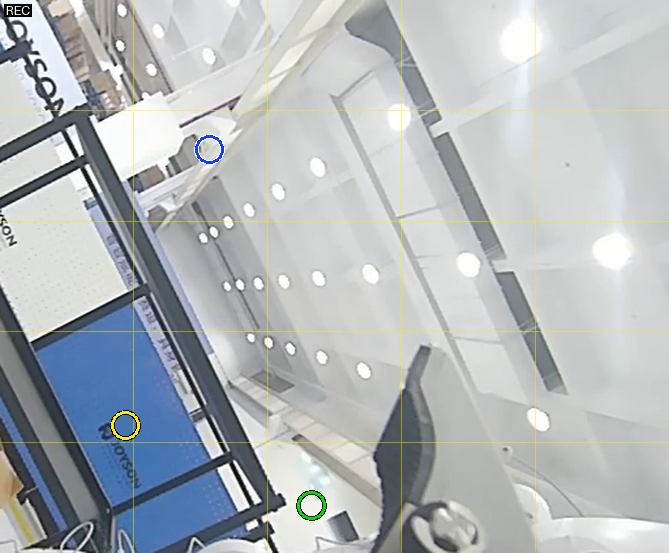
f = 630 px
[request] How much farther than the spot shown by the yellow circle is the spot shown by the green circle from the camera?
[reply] about 12.4 feet
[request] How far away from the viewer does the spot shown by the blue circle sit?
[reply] about 23.5 feet
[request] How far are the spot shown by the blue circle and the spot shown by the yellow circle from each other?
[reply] about 15.4 feet
